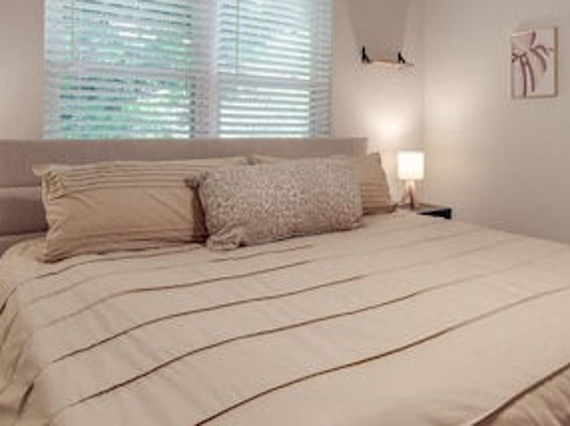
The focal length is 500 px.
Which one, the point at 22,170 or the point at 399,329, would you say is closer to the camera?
the point at 399,329

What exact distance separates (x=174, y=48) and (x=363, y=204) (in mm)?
1441

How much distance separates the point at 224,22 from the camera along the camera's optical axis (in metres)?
3.09

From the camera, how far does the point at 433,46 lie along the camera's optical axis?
3.83m

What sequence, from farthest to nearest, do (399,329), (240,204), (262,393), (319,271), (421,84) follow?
1. (421,84)
2. (240,204)
3. (319,271)
4. (399,329)
5. (262,393)

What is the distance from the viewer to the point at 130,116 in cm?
296

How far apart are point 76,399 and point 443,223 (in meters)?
1.92

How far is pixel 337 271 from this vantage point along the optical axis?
181 centimetres

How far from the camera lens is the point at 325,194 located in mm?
2470

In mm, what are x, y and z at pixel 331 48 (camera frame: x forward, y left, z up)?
(3497, -354, 1204)

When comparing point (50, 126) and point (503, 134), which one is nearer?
point (50, 126)

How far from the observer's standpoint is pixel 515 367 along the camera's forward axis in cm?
108

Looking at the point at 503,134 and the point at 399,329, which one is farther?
the point at 503,134

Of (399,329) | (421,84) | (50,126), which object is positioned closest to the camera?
(399,329)

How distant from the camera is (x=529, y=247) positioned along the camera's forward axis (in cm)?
204

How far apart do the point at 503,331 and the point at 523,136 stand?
2.40m

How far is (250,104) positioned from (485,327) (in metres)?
2.37

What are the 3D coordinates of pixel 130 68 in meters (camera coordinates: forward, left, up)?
(2.88, 0.83, 0.83)

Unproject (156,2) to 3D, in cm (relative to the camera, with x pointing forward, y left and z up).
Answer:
(290, 72, 123)

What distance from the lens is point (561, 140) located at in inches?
117

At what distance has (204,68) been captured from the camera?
3.10 m

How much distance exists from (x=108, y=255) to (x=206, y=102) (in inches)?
51.1

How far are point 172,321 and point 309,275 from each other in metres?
0.52
